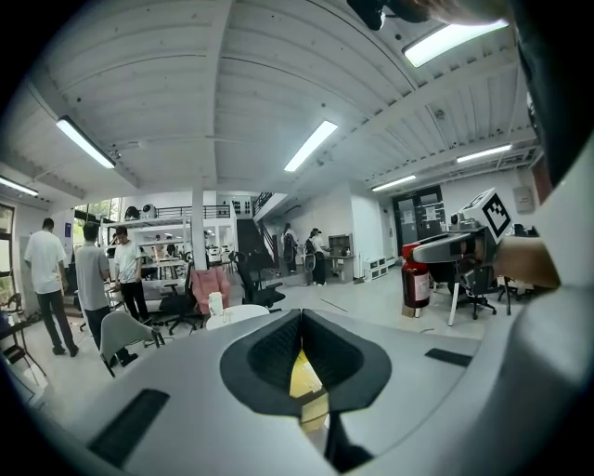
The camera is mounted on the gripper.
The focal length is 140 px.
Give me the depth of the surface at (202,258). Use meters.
roughly 2.69 m

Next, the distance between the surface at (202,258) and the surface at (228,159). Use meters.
roughly 2.14 m

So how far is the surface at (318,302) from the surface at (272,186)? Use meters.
roughly 3.05 m

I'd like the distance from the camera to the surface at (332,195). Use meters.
roughly 4.15 m

